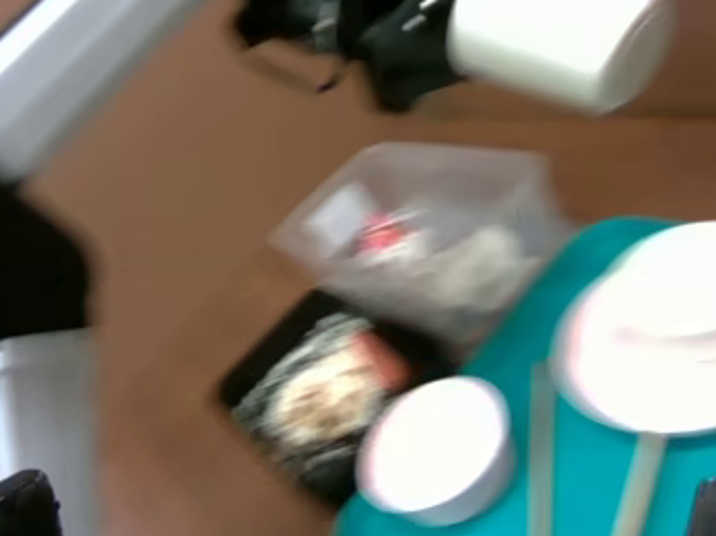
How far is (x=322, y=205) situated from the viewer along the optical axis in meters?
0.849

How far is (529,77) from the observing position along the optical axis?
33.1 cm

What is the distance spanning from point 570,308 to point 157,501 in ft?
1.603

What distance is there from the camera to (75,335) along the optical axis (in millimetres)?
397

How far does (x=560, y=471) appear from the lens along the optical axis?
0.487 meters

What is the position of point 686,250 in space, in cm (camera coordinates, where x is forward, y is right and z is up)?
(47.8, 23.8, 1.3)

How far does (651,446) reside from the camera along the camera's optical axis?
18.11 inches

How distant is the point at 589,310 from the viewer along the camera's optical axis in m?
0.556

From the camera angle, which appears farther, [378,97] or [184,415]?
[184,415]

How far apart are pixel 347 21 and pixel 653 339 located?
30.5 centimetres

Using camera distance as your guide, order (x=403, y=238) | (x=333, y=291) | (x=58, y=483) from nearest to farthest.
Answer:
(x=58, y=483)
(x=403, y=238)
(x=333, y=291)

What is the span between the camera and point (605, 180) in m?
0.728

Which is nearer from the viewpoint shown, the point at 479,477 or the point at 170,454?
the point at 479,477

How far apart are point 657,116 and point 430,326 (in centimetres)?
37.0

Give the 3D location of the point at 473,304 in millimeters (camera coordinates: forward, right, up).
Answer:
(647, 112, -35)

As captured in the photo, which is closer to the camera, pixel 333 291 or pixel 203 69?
pixel 333 291

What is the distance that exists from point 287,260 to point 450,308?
1.341ft

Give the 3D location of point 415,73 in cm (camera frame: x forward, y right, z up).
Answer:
(39.4, 3.4, 11.5)

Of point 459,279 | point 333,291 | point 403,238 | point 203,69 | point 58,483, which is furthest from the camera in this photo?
point 203,69

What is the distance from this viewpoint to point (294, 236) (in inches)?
32.92

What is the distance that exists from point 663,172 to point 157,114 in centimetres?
64.8

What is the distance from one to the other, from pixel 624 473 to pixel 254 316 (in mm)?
584

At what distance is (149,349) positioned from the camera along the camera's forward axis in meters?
1.009
